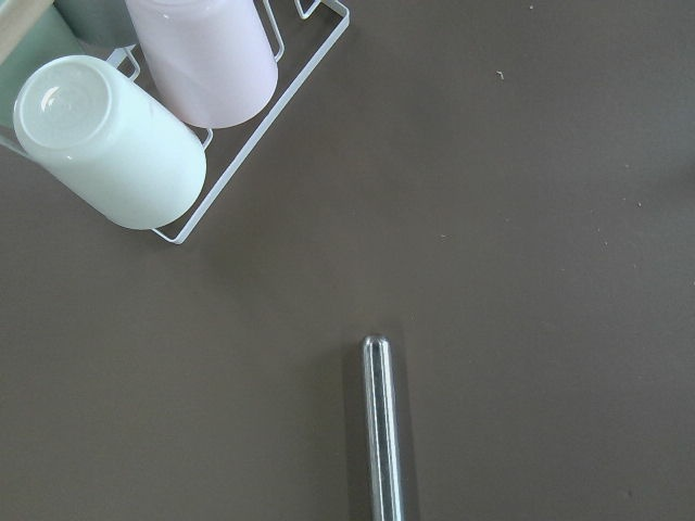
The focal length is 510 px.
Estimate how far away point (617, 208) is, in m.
0.39
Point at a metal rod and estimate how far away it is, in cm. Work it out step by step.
Position in the image: (380, 391)
Edge pixels: (367, 430), (396, 427)
Span in the image = sqrt((396 - 367)**2 + (430 - 427)**2) = 29 px
True span ~ 2.1 cm
Distance from the camera = focal length * true span / span in the image = 510 * 2.1 / 29 = 36.9 cm
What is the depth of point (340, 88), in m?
0.40
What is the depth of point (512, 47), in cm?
40.5
